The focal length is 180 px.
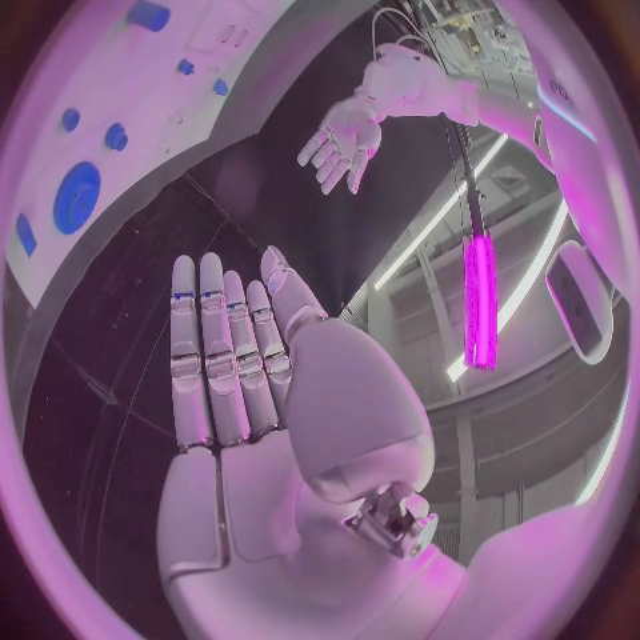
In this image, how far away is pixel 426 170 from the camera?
97.4cm

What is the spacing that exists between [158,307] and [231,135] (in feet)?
1.808

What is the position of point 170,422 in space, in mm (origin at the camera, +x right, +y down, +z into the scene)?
(-553, 317, 518)

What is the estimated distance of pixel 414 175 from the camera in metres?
0.988

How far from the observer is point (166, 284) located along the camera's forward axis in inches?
22.17

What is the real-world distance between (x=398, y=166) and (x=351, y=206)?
404 mm

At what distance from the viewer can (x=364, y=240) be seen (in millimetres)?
1189

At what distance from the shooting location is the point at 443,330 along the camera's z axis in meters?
1.956

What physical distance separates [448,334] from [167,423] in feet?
8.770

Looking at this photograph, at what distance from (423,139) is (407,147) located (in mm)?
150

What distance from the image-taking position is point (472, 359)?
1.398 ft

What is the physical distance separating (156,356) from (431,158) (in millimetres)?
1823

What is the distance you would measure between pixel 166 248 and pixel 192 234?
0.132 m

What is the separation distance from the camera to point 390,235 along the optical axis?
3.944 ft

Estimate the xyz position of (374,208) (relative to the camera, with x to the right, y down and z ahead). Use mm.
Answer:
(405, -596, 1081)

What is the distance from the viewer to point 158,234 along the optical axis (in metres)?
0.532

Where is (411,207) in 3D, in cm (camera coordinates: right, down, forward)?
(72.4, -66.5, 111.9)

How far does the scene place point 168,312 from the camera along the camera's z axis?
567 mm
